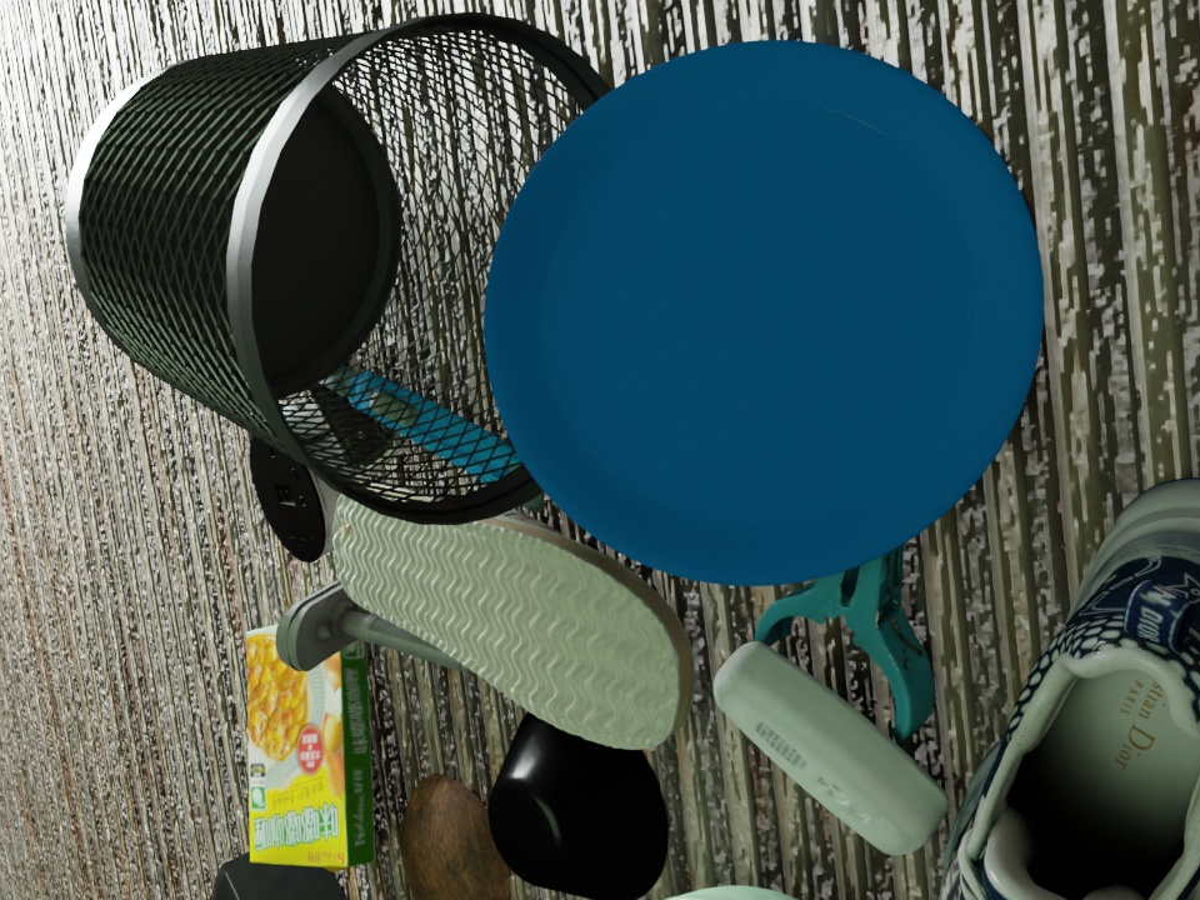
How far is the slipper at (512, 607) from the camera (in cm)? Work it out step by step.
Edge pixels: (334, 507), (689, 701)
Real size across the line of sight ≈ 22.9 cm
Apparent size = √((689 - 334)² + (701 - 507)²) = 405 px
Focal length ≈ 1150 px
Distance = focal length · real size / apparent size = 1150 · 22.9 / 405 = 65.0 cm
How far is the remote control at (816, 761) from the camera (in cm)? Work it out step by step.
Edge pixels: (724, 662), (933, 832)
Real size across the line of sight ≈ 12.0 cm
Apparent size = √((933 - 724)² + (832 - 662)²) = 269 px
Distance = focal length · real size / apparent size = 1150 · 12.0 / 269 = 51.3 cm
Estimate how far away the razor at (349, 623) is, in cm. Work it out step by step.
Edge pixels: (280, 659), (454, 659)
Real size across the line of sight ≈ 10.9 cm
Apparent size = 454 - 280 = 174 px
Distance = focal length · real size / apparent size = 1150 · 10.9 / 174 = 72.0 cm
